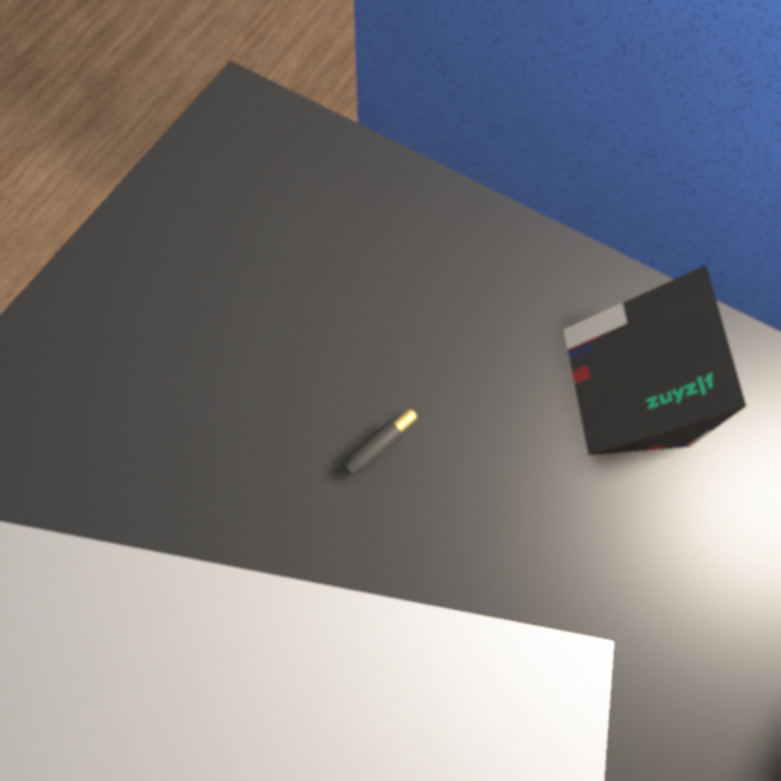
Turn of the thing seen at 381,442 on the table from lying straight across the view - 43 degrees
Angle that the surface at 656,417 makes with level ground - 49 degrees
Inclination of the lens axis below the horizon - 69 degrees
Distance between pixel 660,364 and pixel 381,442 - 123 millimeters
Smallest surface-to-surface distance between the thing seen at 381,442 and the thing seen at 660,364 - 75 millimeters
